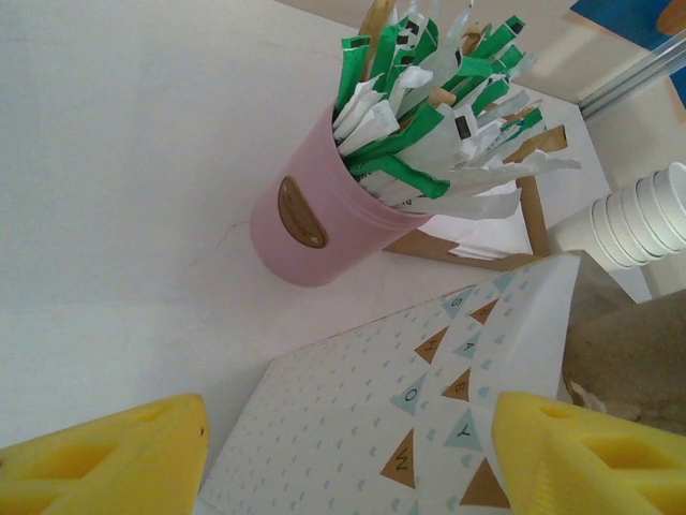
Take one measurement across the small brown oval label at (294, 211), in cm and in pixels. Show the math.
Physical size ≈ 5.3 cm
Edges: (280, 187), (316, 248)
Size in the image = √((316 − 280)² + (248 − 187)²) = 71 px
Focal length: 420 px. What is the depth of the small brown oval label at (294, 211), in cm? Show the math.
Depth = focal length × physical size / size in the image = 420 × 5.3 / 71 = 31.4 cm
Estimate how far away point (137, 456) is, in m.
0.066
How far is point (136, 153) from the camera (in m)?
0.348
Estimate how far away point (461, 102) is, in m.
0.240
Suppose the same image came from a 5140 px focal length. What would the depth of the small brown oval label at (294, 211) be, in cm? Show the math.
Depth = focal length × physical size / size in the image = 5140 × 5.3 / 71 = 383.7 cm
